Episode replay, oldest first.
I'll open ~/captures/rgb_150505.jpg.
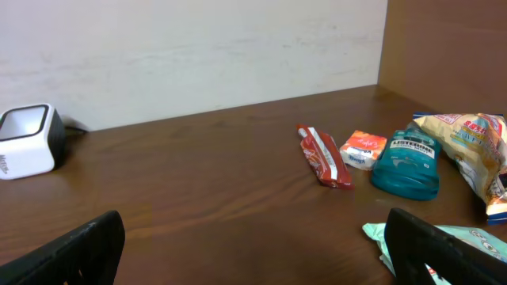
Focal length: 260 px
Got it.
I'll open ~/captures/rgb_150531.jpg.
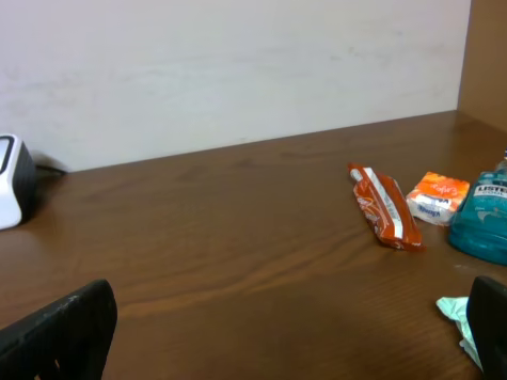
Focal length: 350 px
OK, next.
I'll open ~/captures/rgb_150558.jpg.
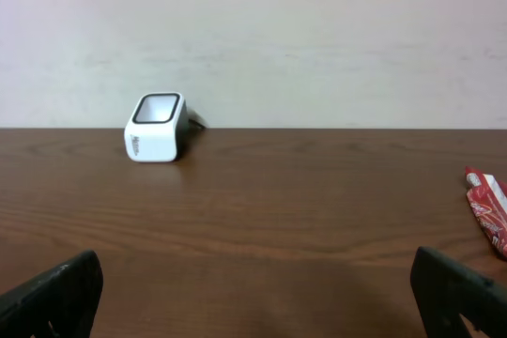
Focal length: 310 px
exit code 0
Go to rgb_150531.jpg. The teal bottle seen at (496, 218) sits 0.321 m from the gripper's fingertips.
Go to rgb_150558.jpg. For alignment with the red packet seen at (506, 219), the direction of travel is right.
